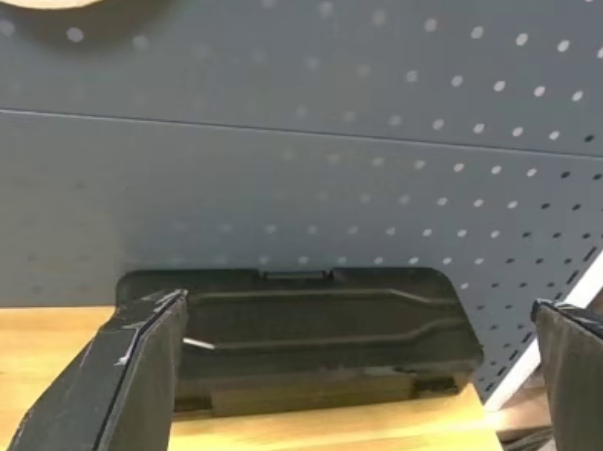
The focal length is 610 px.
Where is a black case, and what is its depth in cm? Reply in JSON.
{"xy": [343, 335], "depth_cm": 33.1}
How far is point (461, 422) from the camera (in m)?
0.350
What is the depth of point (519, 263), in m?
0.414
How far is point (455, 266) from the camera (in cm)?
39.8
